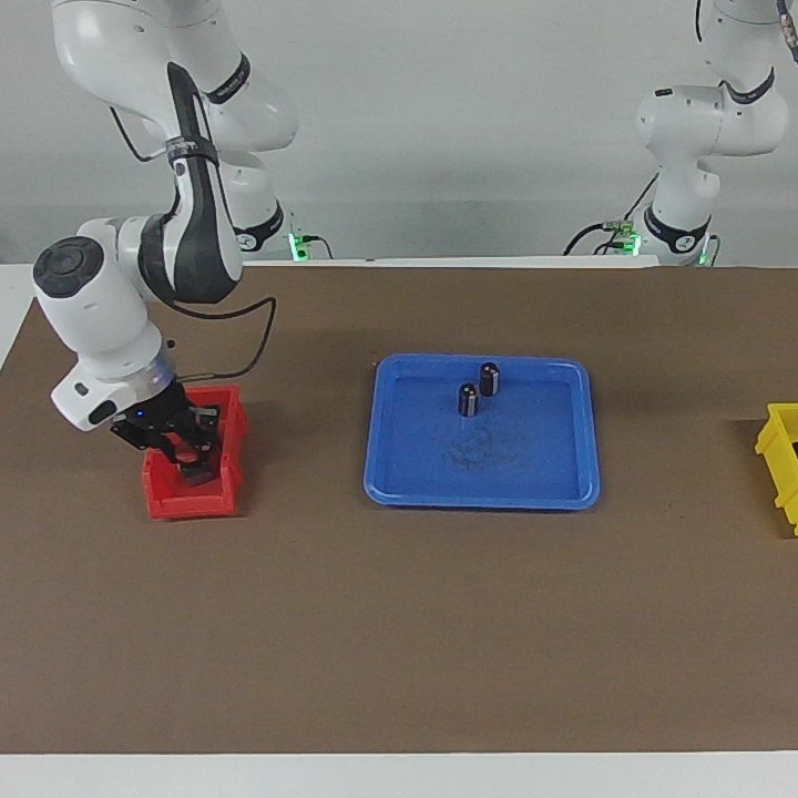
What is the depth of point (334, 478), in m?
0.99
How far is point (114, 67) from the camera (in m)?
0.71
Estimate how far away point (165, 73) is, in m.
0.72
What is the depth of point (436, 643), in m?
0.86
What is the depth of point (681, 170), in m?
1.19
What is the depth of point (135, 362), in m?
0.73
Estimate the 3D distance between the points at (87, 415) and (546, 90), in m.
1.32
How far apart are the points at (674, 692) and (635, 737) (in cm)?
7.5
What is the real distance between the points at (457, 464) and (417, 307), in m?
0.32
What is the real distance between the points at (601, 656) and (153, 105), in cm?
81.8
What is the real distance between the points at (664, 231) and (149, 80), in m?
0.93
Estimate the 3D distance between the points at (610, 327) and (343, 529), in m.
0.56
